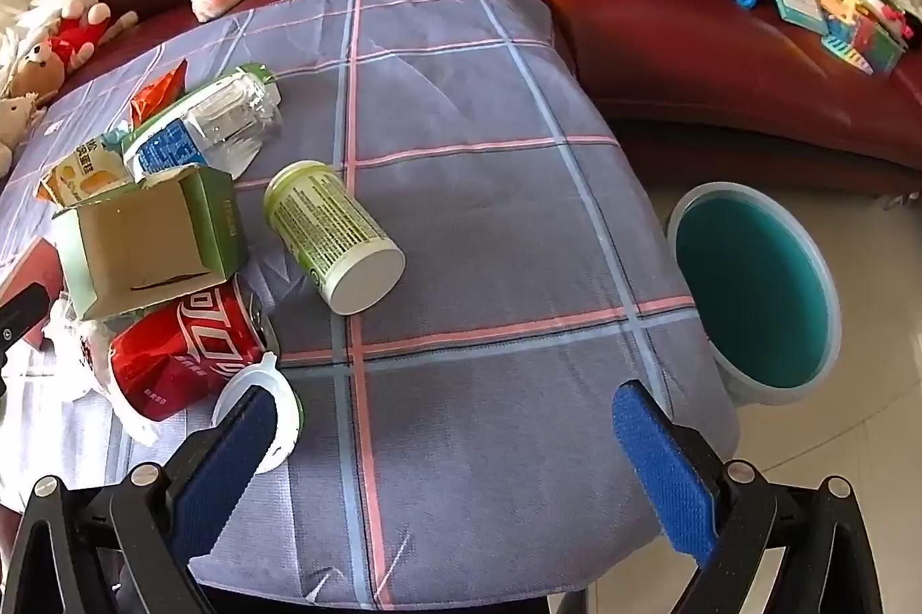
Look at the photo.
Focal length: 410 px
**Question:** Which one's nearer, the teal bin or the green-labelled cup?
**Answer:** the green-labelled cup

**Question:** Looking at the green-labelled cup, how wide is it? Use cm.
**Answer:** 4.7 centimetres

